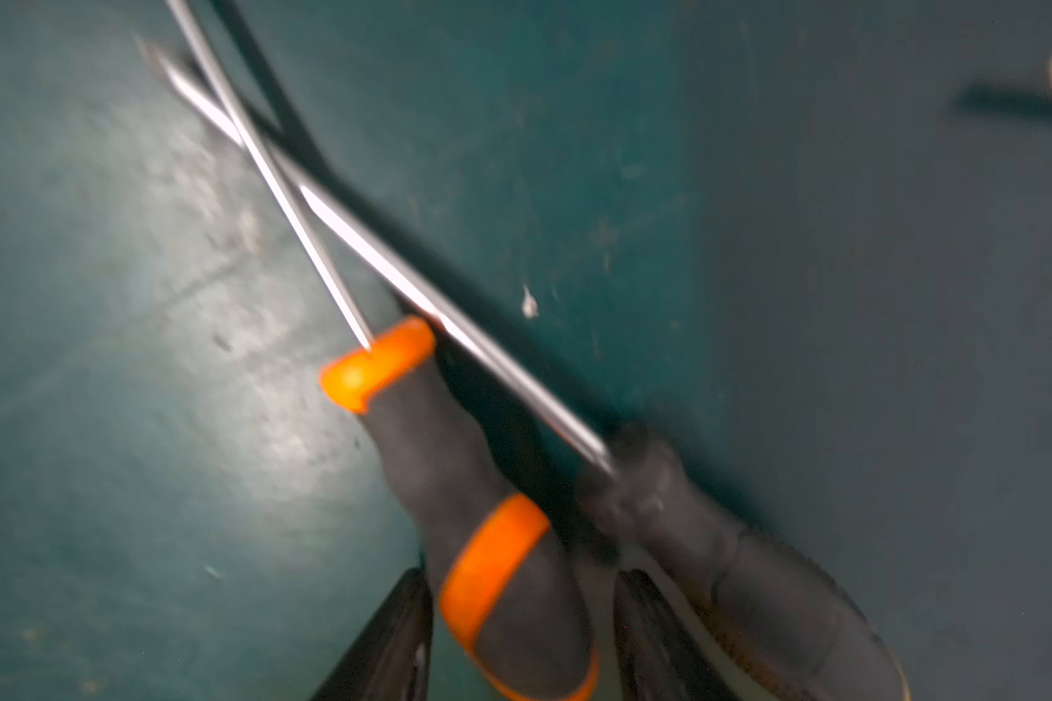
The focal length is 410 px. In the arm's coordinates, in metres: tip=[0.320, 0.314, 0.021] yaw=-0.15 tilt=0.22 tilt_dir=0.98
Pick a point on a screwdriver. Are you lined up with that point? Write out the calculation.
Screwdriver: pixel (783, 621)
Spot straight below the gripper: (527, 603)
Offset right in the image ≈ 0.052 m
Offset up in the image ≈ 0.004 m
Image right, in the arm's axes = (cos(yaw), sin(yaw)) = (cos(-0.15), sin(-0.15)) = (0.989, -0.149)
Image up, in the arm's axes = (-sin(yaw), cos(yaw)) = (0.149, 0.989)
Move = offset right × image right + offset up × image up = 0.052 × (0.989, -0.149) + 0.004 × (0.149, 0.989) = (0.052, -0.004) m
Goal = tip + move = (0.320, 0.314) + (0.052, -0.004) = (0.372, 0.310) m
Length of the move = √(0.052² + (-0.004)²) = 0.052 m
Lined up (within 0.02 m)? 0.052 ≥ 0.02, so no
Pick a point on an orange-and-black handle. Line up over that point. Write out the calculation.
Orange-and-black handle: pixel (497, 562)
Spot straight below the gripper: (527, 603)
Offset right in the image ≈ -0.007 m
Offset up in the image ≈ 0.022 m
Image right, in the arm's axes = (cos(yaw), sin(yaw)) = (cos(-0.15), sin(-0.15)) = (0.989, -0.149)
Image up, in the arm's axes = (-sin(yaw), cos(yaw)) = (0.149, 0.989)
Move = offset right × image right + offset up × image up = -0.007 × (0.989, -0.149) + 0.022 × (0.149, 0.989) = (-0.004, 0.023) m
Goal = tip + move = (0.320, 0.314) + (-0.004, 0.023) = (0.316, 0.337) m
Length of the move = √((-0.004)² + 0.023²) = 0.023 m
Lined up already (within 0.02 m)? 0.023 ≥ 0.02, so no
